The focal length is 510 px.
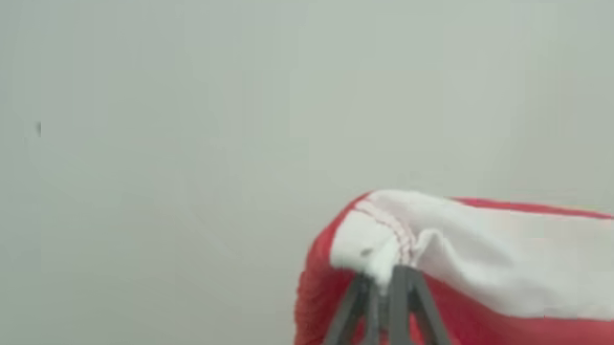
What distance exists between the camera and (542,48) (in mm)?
613

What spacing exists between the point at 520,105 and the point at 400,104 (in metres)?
0.19

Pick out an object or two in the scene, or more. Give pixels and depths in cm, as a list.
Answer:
- pale wall [21,80]: 38.6 cm

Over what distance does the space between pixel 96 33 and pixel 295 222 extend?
0.774ft

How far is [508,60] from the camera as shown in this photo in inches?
23.38

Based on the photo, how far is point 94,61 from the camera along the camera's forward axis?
0.41m

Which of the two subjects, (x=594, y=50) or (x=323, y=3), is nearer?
(x=323, y=3)

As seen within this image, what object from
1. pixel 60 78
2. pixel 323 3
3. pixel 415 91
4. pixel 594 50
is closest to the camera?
pixel 60 78

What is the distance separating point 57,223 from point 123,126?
0.302 feet

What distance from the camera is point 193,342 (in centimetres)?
50.5

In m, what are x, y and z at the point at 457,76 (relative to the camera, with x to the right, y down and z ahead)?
(0.166, -0.106, 0.565)

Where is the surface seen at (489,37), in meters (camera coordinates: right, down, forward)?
(0.203, -0.150, 0.569)

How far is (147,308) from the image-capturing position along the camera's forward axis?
1.547ft

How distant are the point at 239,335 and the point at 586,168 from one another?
57.1 centimetres

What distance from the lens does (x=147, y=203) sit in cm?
44.8

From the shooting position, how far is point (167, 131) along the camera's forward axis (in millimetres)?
441

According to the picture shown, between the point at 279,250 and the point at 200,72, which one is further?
the point at 279,250

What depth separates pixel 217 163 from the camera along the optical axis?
0.47m
